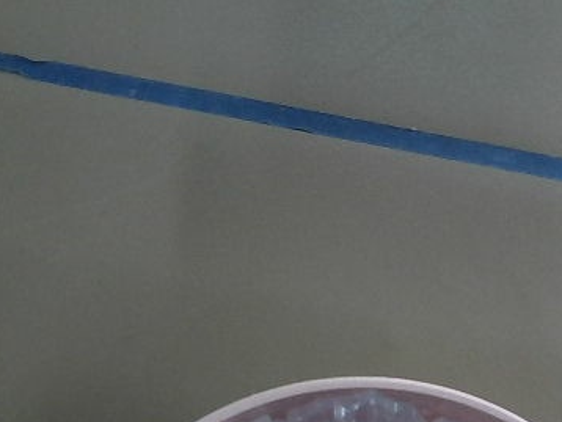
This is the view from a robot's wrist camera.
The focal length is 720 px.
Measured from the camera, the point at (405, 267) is 0.323 m away.
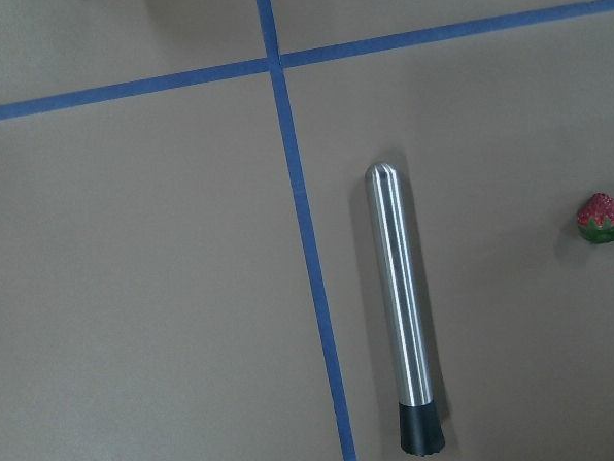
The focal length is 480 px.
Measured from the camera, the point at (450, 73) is 0.347 m away.
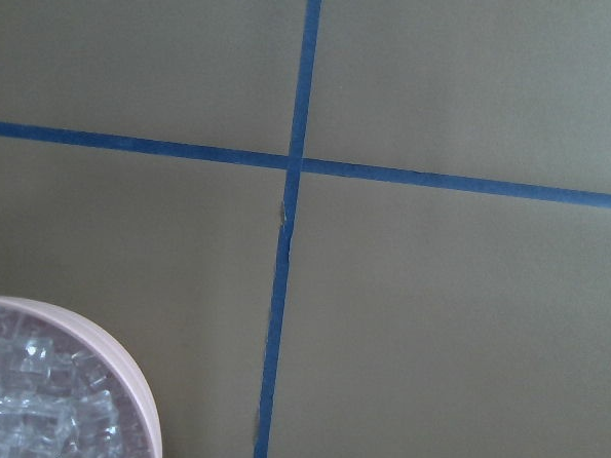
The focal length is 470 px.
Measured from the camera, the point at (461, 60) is 0.345 m away.
